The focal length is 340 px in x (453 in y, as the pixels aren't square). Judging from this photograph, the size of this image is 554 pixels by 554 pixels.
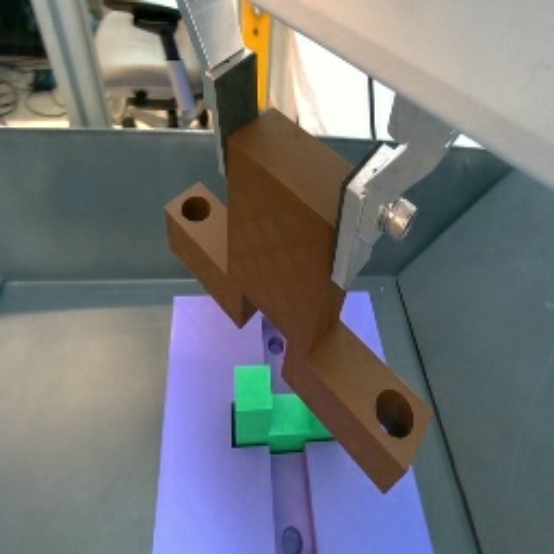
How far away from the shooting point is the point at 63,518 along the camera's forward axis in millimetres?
314

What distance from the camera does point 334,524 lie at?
0.28 meters

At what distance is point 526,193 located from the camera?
0.39 metres

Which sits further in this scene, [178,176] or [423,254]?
[423,254]

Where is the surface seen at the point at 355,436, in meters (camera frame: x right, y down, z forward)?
(0.043, 0.061, 0.172)

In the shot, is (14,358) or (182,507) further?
(14,358)

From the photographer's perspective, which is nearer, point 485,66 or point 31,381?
point 485,66

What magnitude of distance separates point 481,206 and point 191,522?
0.43 m

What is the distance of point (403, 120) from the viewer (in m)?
0.10

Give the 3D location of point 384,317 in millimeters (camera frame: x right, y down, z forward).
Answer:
(155, 42, 462)

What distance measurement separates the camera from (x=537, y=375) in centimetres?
33.6

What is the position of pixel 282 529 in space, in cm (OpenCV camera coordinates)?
(1.0, 16.8, 29.8)

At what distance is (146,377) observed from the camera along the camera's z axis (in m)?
0.39

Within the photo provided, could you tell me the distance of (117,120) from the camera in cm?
168.0

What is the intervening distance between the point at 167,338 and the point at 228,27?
0.33 m

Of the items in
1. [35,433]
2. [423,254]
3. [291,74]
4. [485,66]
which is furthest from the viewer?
[423,254]

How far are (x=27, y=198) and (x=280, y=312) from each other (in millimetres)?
368

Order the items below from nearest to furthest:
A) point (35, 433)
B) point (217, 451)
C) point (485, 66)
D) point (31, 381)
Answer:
point (485, 66)
point (217, 451)
point (35, 433)
point (31, 381)

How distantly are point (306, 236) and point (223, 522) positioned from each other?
0.22 meters

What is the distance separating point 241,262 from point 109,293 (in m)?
0.33

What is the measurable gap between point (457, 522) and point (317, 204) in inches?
13.67

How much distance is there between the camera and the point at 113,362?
393 mm

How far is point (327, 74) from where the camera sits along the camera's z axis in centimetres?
40.3
